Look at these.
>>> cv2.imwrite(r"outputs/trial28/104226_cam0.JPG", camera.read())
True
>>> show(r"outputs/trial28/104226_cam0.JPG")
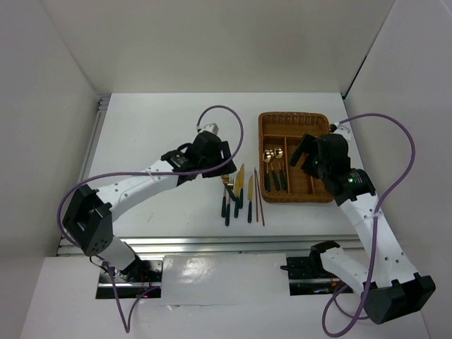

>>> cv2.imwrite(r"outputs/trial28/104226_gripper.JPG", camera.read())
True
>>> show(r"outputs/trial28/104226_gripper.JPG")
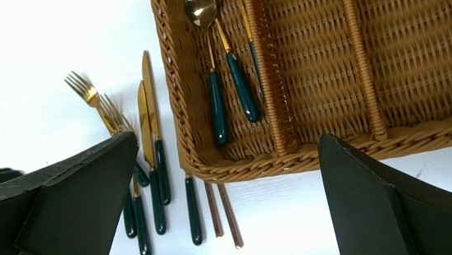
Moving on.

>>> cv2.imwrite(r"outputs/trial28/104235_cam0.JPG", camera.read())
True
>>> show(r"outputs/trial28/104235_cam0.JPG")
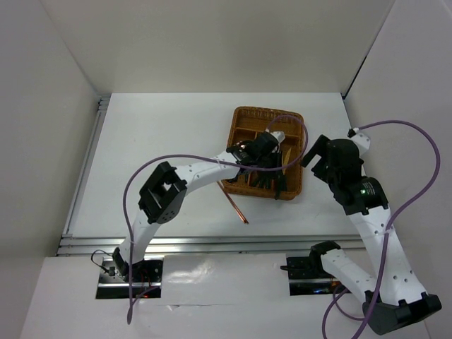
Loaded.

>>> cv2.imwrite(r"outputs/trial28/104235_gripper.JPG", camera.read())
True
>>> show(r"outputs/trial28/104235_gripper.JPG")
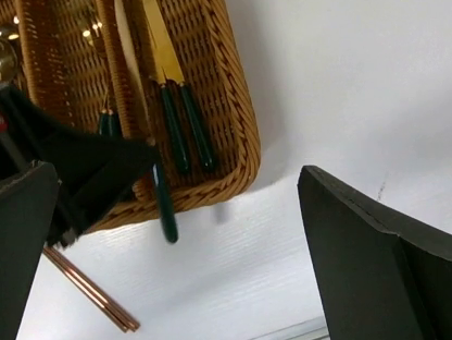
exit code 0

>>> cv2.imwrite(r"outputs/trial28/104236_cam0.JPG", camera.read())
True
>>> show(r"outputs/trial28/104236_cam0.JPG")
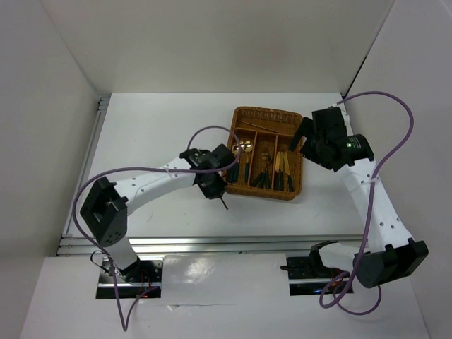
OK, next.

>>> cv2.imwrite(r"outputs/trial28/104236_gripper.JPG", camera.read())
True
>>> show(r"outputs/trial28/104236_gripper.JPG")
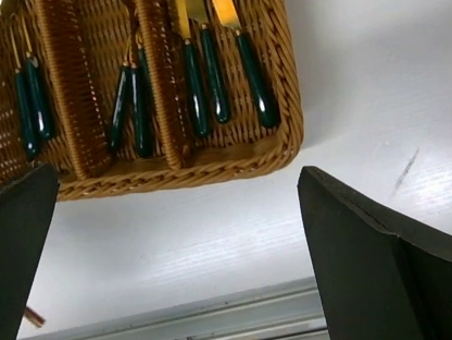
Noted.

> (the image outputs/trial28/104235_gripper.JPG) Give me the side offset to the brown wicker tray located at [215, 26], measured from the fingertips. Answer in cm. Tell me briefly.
About 2.3 cm right.
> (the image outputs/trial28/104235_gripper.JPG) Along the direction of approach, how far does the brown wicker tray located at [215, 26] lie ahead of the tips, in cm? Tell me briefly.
Around 19.4 cm to go.
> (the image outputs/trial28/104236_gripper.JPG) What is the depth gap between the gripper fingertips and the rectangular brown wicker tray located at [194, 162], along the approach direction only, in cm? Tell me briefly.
About 11.8 cm.
